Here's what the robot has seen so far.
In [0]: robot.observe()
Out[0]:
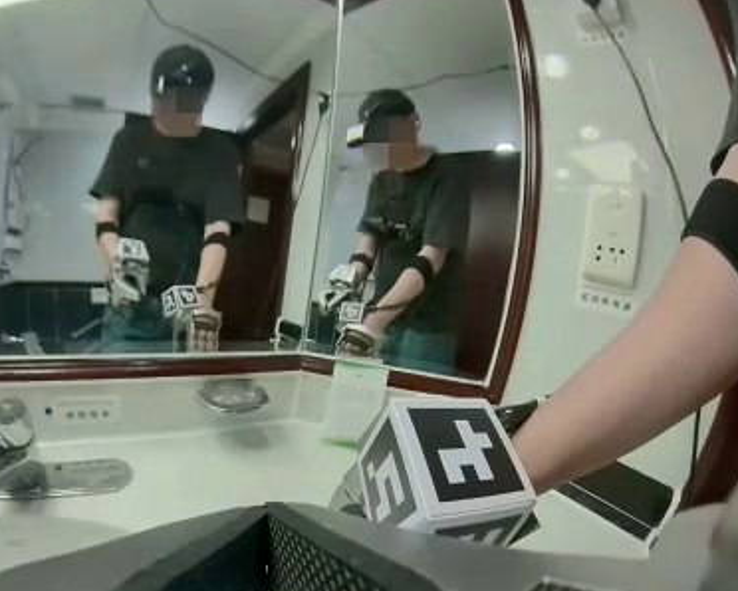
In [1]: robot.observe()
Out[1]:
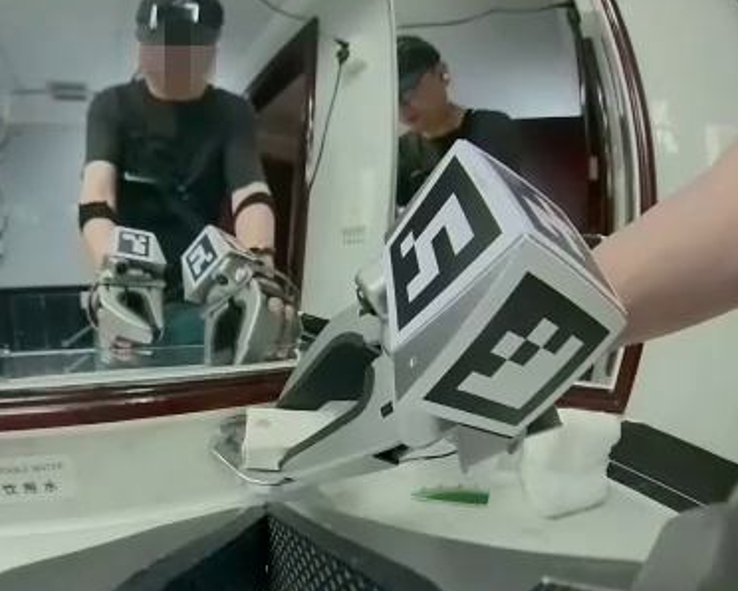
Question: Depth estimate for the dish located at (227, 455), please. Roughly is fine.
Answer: Depth: 0.18 metres.

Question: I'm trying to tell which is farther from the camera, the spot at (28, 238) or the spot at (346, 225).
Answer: The spot at (28, 238), it's more distant.

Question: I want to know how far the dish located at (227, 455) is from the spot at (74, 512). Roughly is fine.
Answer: 0.15 metres or so.

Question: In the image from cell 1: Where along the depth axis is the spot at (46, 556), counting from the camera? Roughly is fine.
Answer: I'd estimate 0.08 metres.

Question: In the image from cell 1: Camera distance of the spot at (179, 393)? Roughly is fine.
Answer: Approximately 0.19 metres.

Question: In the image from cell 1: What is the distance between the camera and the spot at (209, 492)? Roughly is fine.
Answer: 0.21 metres.

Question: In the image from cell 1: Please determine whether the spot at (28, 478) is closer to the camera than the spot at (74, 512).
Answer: yes

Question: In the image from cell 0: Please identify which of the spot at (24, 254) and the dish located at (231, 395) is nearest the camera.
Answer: The dish located at (231, 395) sits closer.

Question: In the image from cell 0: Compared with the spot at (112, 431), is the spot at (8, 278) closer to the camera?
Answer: no

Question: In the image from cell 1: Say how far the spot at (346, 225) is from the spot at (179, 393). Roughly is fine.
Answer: They're about 0.69 metres apart.

